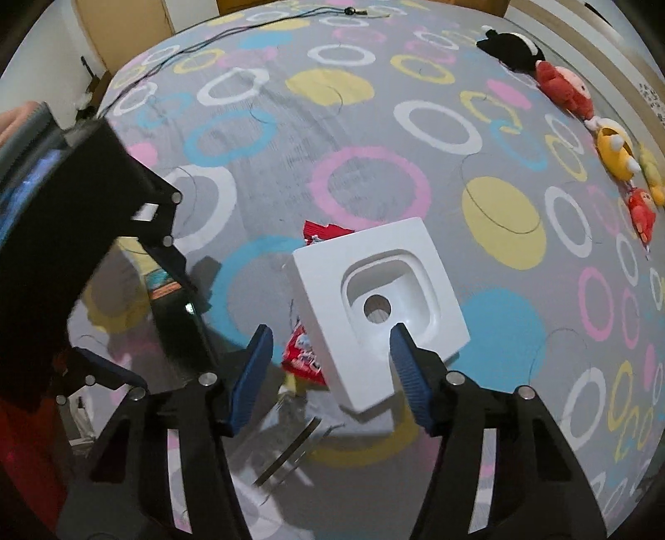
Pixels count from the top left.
**Question:** Is the white tray at less than 10in from the camera? Answer "skip" if you can't see it.
**Answer:** yes

**Question:** What is the direct line distance between the spot at pixel (377, 152) and the spot at pixel (243, 377) (inches)? Roughly is fine.
**Answer:** 9in

